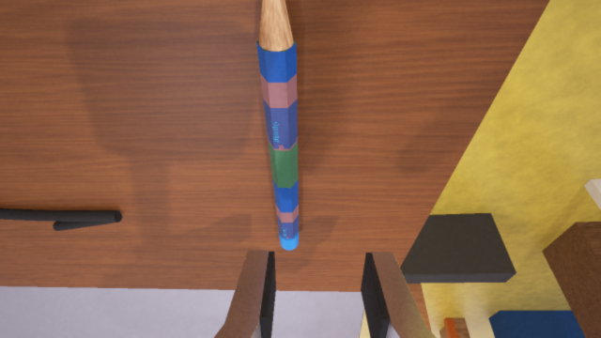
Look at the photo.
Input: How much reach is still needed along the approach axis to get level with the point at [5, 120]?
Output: 2.0 centimeters.
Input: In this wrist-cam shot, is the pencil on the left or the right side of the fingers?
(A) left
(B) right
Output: (A) left
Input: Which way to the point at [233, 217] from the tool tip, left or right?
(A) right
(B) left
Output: (B) left
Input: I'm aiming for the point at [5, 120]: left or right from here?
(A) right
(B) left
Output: (B) left
